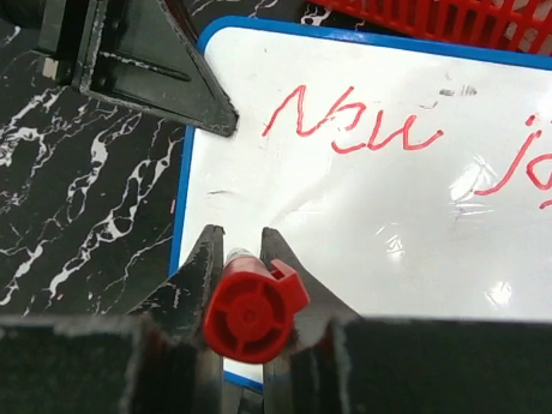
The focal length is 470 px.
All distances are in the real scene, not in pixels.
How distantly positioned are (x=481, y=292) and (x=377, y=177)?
76 mm

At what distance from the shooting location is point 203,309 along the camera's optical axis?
0.085 meters

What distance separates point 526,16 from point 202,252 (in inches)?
12.55

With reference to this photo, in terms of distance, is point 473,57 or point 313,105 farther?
point 313,105

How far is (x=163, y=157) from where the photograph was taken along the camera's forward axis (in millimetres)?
393

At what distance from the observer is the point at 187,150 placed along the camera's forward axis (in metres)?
0.267

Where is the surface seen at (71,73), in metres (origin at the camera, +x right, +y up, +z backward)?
(-0.106, 0.069, -0.234)

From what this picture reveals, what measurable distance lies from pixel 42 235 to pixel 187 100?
0.679 ft

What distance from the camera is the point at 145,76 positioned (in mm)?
245

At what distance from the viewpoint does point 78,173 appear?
39.6 centimetres

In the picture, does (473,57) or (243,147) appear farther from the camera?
(243,147)

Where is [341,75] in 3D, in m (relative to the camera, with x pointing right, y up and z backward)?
(0.033, 0.067, -0.235)

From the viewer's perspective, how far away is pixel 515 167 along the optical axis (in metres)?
0.224

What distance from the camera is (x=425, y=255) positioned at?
0.244 m

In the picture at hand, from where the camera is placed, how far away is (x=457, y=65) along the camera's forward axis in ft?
0.723

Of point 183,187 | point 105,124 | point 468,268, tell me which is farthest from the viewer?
point 105,124

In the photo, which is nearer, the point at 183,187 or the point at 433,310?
the point at 433,310

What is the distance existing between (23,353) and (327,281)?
23.5 centimetres

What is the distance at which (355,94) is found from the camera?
0.772 ft

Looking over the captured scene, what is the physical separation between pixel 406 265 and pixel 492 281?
0.041m

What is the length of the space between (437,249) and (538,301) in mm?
52

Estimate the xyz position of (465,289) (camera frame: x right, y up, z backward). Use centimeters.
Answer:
(9.4, -4.1, -24.2)

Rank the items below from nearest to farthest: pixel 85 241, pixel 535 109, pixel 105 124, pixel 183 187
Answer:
pixel 535 109 → pixel 183 187 → pixel 85 241 → pixel 105 124
